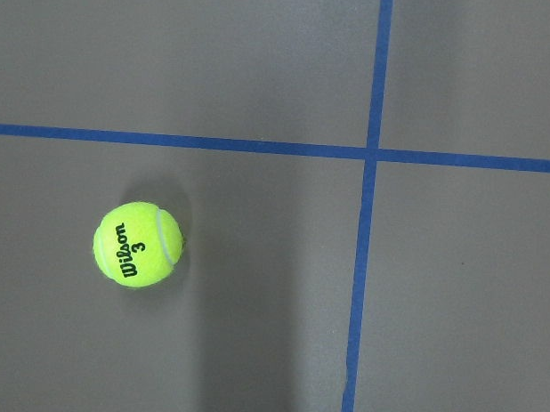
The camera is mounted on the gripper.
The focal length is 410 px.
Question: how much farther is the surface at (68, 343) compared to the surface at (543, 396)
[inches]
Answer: 2.1 in

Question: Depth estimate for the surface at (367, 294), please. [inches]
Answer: 13.8 in

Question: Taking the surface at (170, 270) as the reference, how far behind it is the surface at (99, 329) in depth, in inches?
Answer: 2.0 in

